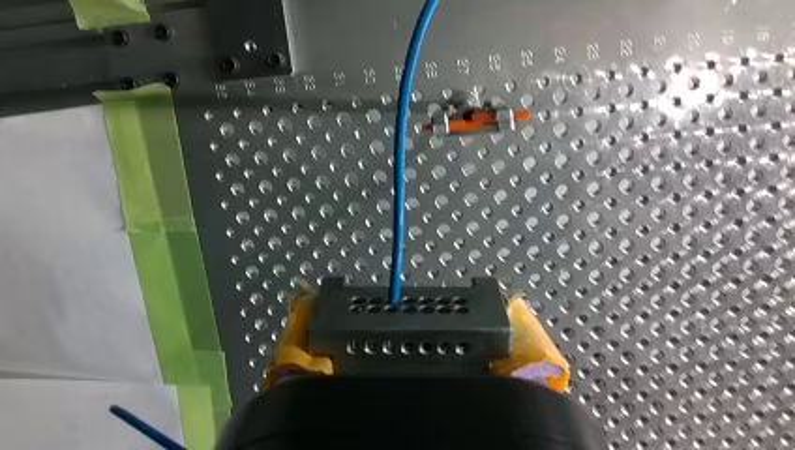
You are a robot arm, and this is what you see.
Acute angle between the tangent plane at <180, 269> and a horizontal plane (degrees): 0 deg
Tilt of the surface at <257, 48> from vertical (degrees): 85 deg
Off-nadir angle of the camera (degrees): 14 deg
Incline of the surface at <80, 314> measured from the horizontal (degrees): 3 deg
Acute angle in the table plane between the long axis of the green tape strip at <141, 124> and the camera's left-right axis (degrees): 84 deg
